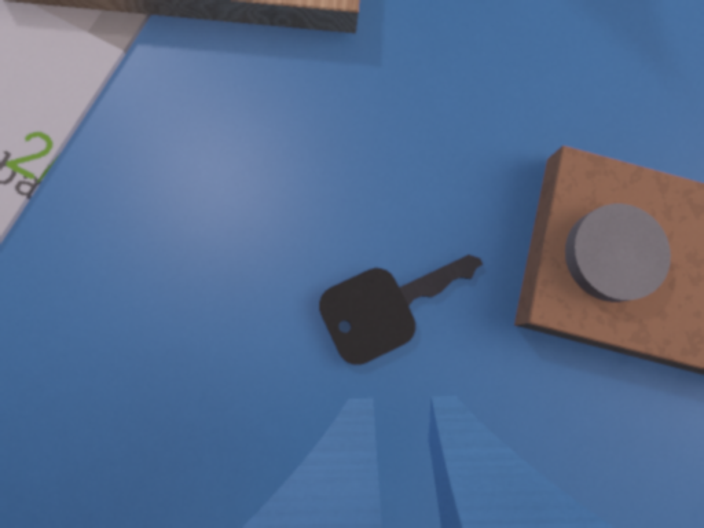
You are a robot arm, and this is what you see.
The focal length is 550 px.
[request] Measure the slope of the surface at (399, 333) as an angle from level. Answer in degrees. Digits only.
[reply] 0
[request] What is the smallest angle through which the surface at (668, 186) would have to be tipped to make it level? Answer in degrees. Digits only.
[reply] 0
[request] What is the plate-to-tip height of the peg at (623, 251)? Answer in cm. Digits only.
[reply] 0.7
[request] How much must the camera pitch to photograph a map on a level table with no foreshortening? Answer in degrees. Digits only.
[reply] 10
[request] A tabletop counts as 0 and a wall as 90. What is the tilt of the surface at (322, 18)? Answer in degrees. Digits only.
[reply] 90
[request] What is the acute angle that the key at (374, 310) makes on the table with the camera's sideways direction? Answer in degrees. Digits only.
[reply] 26
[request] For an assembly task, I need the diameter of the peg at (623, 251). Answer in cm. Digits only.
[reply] 3.1
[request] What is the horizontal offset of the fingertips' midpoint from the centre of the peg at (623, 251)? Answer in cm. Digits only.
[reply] 9.0
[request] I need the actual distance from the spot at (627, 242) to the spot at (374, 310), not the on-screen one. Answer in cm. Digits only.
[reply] 8.4
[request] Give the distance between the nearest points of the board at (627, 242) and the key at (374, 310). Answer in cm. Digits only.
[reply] 1.5
